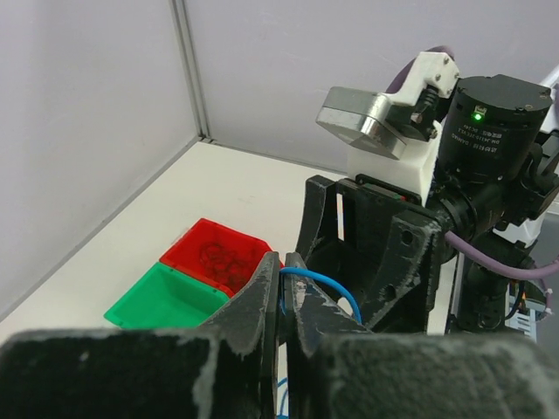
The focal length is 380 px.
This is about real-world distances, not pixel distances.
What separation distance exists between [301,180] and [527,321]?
527 mm

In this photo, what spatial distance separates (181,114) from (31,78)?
409 millimetres

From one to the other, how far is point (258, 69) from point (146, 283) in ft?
1.88

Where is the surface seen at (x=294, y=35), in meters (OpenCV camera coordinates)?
(0.034, -0.381, 0.823)

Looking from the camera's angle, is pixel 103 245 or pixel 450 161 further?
pixel 103 245

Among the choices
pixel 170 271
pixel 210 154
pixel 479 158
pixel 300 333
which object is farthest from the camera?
pixel 210 154

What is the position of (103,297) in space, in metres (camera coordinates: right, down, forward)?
(-0.318, 0.159, 0.686)

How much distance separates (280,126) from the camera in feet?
3.26

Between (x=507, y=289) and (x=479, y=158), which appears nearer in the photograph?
(x=479, y=158)

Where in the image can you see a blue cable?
[336, 287]

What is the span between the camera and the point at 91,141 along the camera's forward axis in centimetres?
77.0

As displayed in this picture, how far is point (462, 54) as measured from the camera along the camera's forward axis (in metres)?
0.71

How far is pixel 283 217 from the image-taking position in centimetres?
81.3

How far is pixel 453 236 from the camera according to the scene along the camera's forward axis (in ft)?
0.78

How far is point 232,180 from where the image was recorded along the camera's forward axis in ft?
3.02

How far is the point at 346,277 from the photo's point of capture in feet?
0.88

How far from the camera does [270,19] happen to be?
0.82 meters

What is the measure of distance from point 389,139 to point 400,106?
18 millimetres
